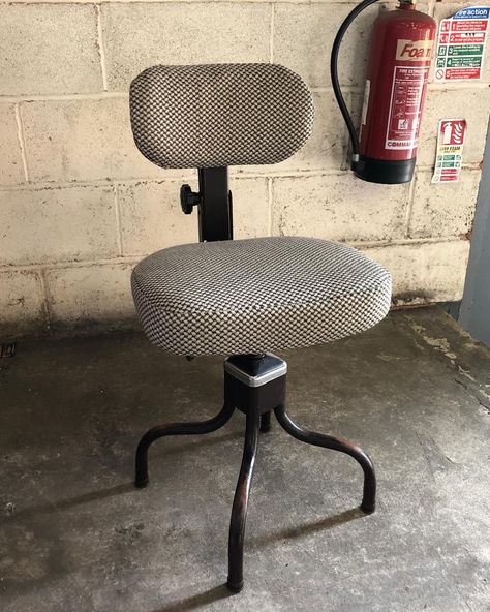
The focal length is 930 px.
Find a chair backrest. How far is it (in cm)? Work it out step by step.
Location: (220, 114)
Endpoints: (131, 116), (313, 112)
Size in the image = √((313 - 131)² + (116 - 112)²) = 182 px
Real size ≈ 32.5 cm
Distance = focal length · real size / size in the image = 930 · 32.5 / 182 = 166.1 cm
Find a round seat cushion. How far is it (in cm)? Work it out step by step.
Location: (257, 295)
Endpoints: (135, 301), (390, 288)
Size in the image = √((390 - 135)² + (301 - 288)²) = 255 px
Real size ≈ 38.8 cm
Distance = focal length · real size / size in the image = 930 · 38.8 / 255 = 141.5 cm
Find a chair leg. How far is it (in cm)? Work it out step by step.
Location: (242, 503)
Endpoints: (232, 590), (252, 410)
Size in the image = √((252 - 232)² + (590 - 410)²) = 181 px
Real size ≈ 29.6 cm
Distance = focal length · real size / size in the image = 930 · 29.6 / 181 = 152.1 cm
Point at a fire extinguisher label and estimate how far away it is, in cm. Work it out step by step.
Location: (405, 106)
Endpoints: (398, 149), (412, 67)
Size in the image = √((412 - 398)² + (149 - 67)²) = 83 px
Real size ≈ 19.0 cm
Distance = focal length · real size / size in the image = 930 · 19.0 / 83 = 212.9 cm
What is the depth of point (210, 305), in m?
1.373
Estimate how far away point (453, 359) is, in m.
2.216
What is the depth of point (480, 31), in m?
2.229
